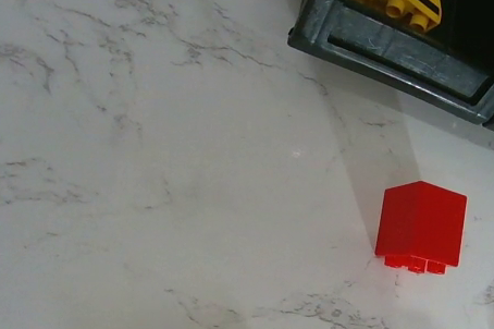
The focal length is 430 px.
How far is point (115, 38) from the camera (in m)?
0.188
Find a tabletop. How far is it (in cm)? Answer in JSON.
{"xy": [123, 132], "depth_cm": 18.7}
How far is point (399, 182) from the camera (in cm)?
24.6
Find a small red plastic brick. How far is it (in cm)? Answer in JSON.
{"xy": [421, 224], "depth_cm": 21.2}
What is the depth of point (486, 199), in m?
0.273
